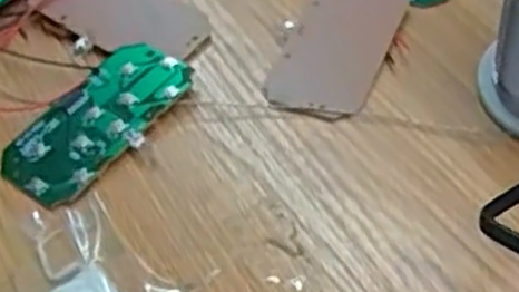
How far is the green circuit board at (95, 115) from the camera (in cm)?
31.6
